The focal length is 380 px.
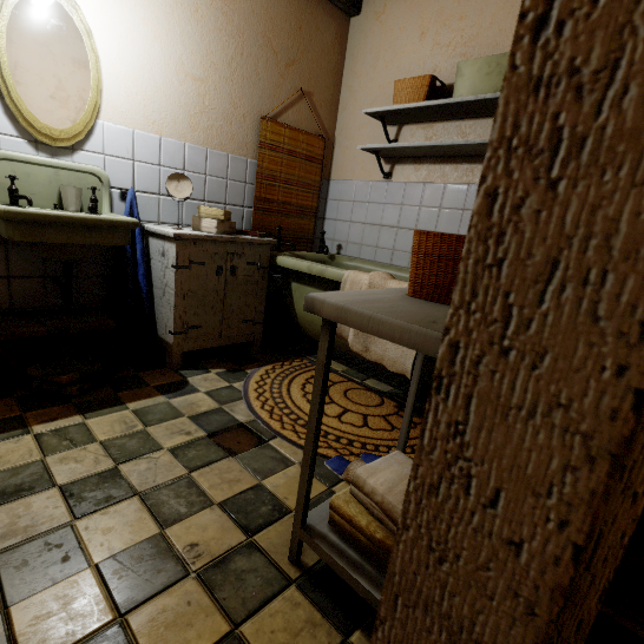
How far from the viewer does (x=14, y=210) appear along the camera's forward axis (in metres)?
1.61

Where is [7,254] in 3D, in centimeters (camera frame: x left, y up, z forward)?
(175, 38, 204)

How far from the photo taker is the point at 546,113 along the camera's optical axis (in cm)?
43

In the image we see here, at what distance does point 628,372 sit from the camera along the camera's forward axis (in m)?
0.41

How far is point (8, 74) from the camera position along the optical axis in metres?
1.82

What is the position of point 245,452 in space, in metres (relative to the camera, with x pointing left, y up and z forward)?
(0.35, -0.60, 1.72)

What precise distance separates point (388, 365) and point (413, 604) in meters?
1.56

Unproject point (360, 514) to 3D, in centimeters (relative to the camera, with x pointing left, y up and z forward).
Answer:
(-11, -56, 109)

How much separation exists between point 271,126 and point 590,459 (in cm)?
319

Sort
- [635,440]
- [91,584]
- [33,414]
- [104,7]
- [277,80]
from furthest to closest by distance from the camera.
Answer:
1. [277,80]
2. [104,7]
3. [33,414]
4. [91,584]
5. [635,440]

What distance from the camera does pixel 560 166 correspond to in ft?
1.41

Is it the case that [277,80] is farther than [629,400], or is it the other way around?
[277,80]

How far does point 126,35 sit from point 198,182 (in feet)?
2.91

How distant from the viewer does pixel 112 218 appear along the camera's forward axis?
1900mm

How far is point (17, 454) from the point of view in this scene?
148 cm

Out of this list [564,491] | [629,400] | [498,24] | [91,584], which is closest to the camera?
[629,400]

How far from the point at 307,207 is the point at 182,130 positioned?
4.26 ft

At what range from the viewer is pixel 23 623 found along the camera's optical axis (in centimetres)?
91

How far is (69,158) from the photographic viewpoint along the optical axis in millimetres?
2131

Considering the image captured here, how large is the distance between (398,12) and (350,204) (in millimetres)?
1487

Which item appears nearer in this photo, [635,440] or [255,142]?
[635,440]

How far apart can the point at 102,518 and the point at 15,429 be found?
0.75 meters

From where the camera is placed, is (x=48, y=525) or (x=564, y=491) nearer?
(x=564, y=491)
